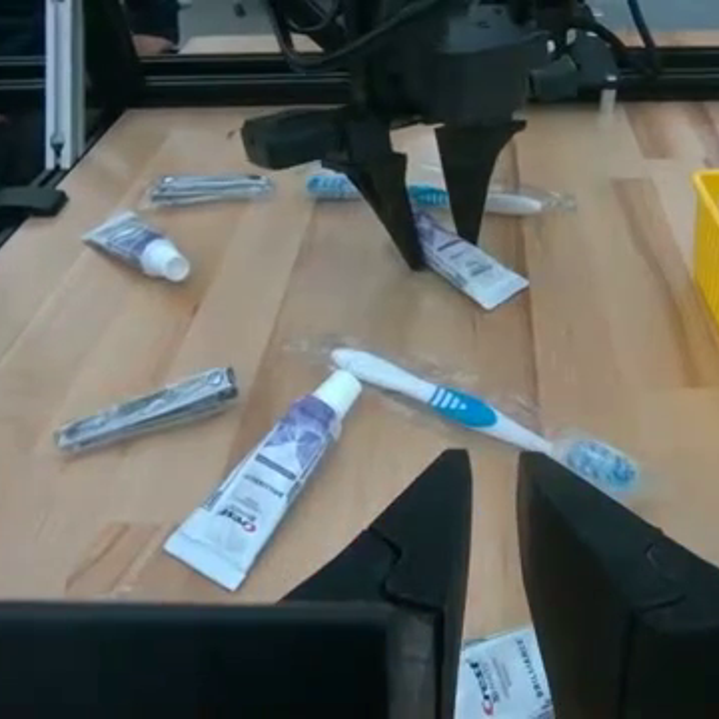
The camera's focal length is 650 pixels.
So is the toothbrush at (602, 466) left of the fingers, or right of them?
Right
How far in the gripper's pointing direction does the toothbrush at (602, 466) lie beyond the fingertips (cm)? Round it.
13 centimeters
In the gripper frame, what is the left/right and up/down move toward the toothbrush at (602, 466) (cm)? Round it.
Right by 5 centimeters, then down by 7 centimeters
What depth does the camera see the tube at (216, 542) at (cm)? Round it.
25 centimeters
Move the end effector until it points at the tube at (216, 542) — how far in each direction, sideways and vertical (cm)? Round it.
Left by 10 centimeters, then down by 10 centimeters
